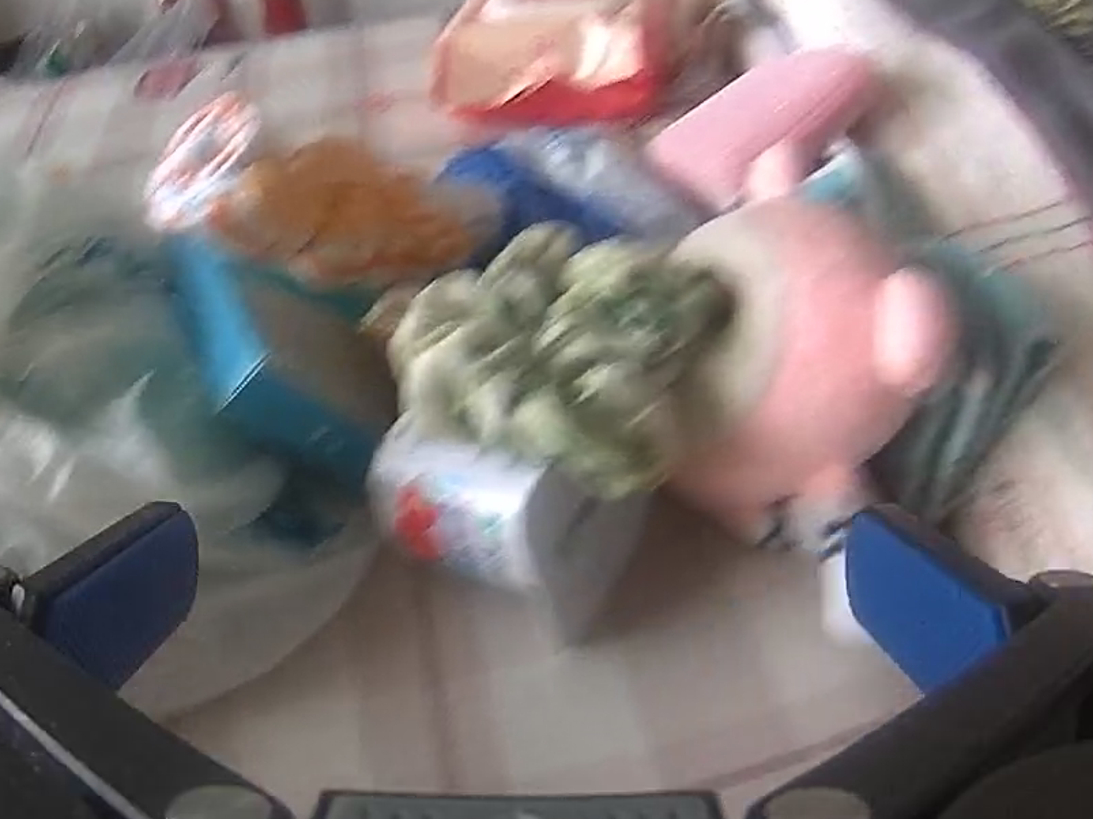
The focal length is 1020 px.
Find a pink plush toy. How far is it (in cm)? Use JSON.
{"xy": [825, 358], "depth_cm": 26.8}
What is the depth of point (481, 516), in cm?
28.2
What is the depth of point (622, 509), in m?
0.312
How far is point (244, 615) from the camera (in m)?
0.293
